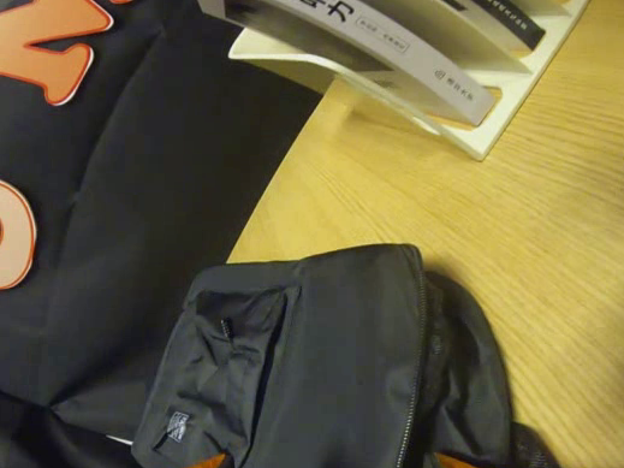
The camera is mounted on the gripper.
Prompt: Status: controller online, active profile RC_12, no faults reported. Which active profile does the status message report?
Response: The active profile is RC_12.

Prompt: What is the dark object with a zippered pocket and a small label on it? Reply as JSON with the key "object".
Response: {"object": "bag"}

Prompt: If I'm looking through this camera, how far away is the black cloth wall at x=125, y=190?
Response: 623 millimeters.

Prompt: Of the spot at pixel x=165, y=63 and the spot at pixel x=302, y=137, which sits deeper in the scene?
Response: The spot at pixel x=302, y=137.

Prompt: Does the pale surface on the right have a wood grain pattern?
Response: Yes, it does.

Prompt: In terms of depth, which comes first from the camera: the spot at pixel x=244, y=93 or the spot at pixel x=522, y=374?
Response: The spot at pixel x=522, y=374.

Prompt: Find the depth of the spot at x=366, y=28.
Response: 212 millimeters.

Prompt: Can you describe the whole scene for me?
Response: A black bag with zippers sits in front of a light wood-grain surface. Books stand in a cream-coloured holder near the top, and black material with orange-outlined lettering covers the left side.

